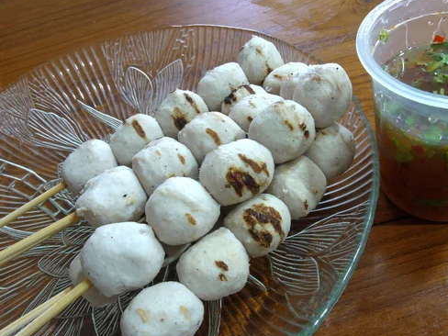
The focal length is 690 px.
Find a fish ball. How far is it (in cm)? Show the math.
Position in the image: (122, 257)
Endpoints: (84, 269), (162, 245)
Size in pixels = √((162 - 84)² + (269 - 245)²) = 82 px
True size ≈ 2.7 cm
Depth = focal length · true size / size in pixels = 690 · 2.7 / 82 = 22.7 cm
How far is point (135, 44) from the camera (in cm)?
33.8
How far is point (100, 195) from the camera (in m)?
0.237
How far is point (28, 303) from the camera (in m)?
0.260
